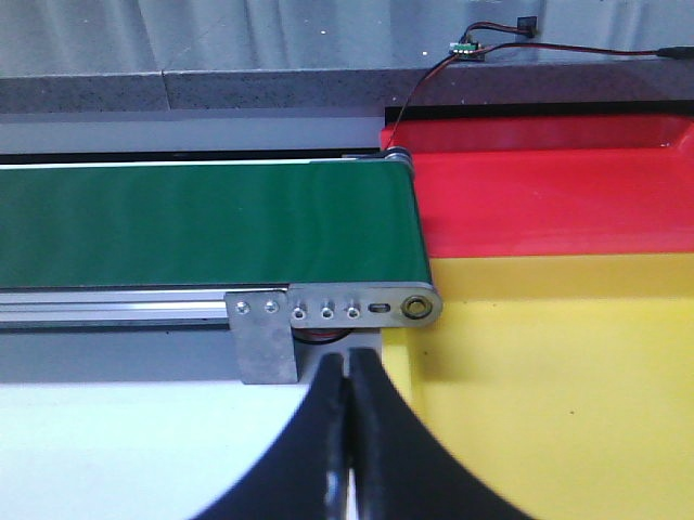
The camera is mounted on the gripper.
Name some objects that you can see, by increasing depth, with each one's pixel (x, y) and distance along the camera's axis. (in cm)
1. green conveyor belt: [221, 223]; 33.6 cm
2. black cable connector: [677, 52]; 49.9 cm
3. red tray: [622, 183]; 49.9 cm
4. black cable connector: [527, 25]; 59.6 cm

